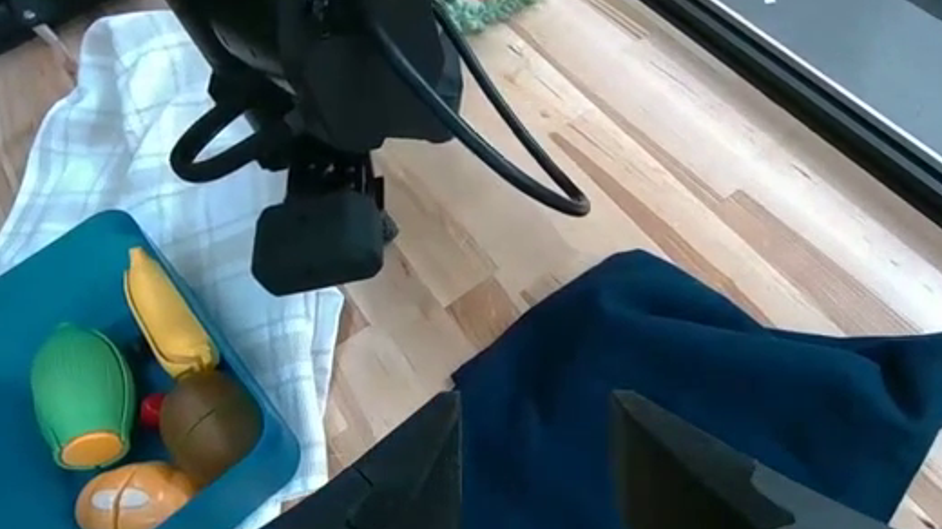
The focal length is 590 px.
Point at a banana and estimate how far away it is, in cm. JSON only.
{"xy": [182, 346], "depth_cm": 32.1}
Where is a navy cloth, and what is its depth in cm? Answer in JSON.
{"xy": [834, 406], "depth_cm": 29.5}
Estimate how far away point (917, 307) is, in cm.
34.2
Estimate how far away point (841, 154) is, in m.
0.391
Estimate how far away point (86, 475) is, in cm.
32.7
